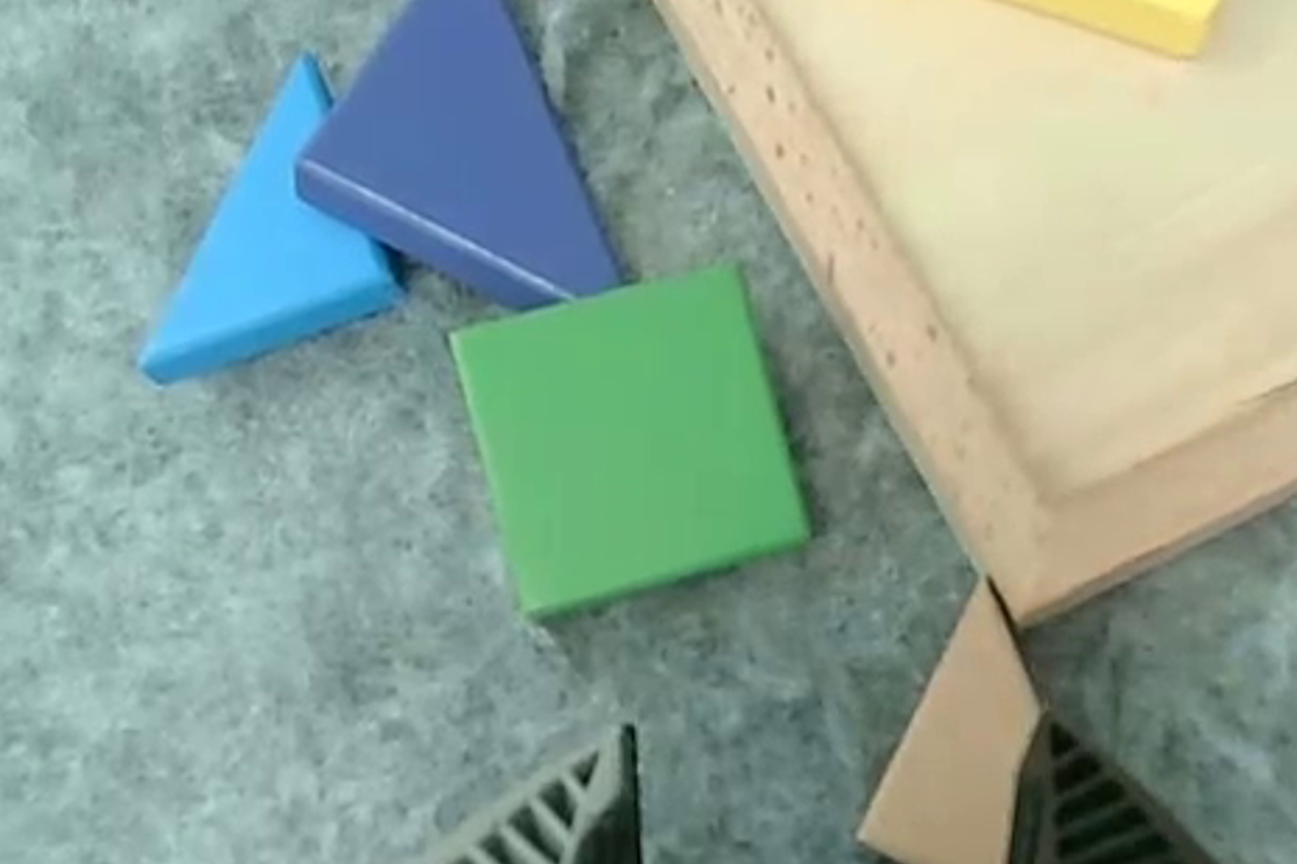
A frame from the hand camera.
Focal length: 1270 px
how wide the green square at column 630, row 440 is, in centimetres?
Something like 3.1 cm.
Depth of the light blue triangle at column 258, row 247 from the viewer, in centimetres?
Maybe 14.8 cm.
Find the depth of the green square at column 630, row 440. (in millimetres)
Maybe 131 mm.
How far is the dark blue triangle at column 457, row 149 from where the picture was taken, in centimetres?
14.5 cm or so.
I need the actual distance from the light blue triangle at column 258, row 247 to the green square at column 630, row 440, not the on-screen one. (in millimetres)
53 mm or so.
